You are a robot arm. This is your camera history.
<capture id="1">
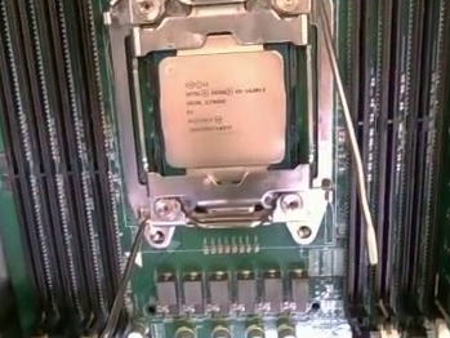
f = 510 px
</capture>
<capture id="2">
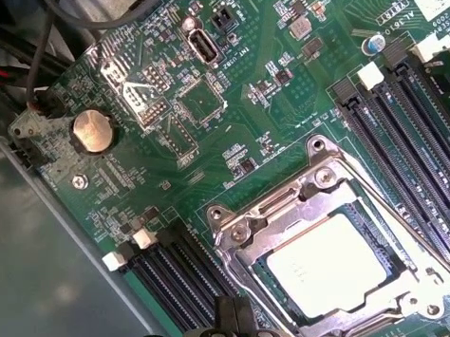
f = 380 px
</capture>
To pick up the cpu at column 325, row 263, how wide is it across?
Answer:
4 centimeters.
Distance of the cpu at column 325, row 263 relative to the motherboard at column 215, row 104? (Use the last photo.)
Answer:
9 centimeters.
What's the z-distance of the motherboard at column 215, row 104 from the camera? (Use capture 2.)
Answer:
17 centimeters.
